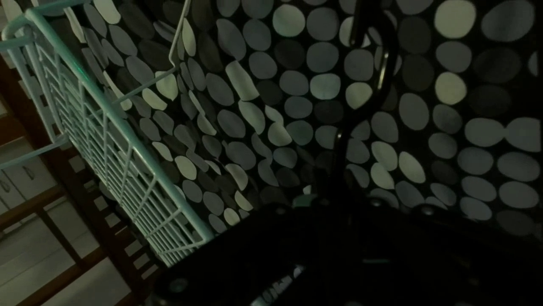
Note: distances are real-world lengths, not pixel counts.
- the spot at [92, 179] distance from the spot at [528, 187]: 129.1 cm.
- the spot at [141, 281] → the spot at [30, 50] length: 144.3 cm.
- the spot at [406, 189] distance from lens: 28.1 cm.
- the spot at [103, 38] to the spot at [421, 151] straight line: 51.3 cm.
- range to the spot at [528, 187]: 19.8 cm.
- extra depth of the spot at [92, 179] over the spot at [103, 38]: 66.1 cm.
